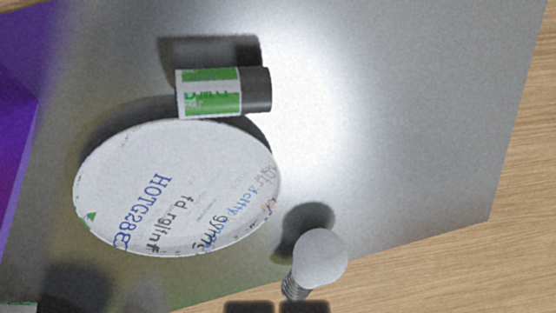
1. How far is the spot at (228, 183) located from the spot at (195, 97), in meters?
roughly 0.095 metres
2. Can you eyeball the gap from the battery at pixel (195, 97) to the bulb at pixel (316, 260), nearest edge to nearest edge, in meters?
roughly 0.136 metres
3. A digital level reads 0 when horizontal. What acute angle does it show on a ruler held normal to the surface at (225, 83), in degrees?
roughly 35 degrees
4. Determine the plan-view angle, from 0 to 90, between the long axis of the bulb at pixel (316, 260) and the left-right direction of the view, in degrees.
roughly 66 degrees
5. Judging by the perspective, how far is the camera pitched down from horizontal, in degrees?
roughly 44 degrees
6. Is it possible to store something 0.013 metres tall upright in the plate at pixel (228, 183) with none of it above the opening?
no
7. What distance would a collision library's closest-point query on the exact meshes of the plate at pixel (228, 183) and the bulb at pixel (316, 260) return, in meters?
roughly 0.040 metres
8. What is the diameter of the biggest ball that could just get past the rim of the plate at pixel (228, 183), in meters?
roughly 0.132 metres
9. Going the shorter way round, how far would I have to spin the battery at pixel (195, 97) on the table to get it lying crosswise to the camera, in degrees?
roughly 4 degrees
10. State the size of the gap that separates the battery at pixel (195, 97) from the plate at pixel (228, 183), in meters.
roughly 0.005 metres
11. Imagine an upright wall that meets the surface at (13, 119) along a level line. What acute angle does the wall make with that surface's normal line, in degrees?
roughly 90 degrees
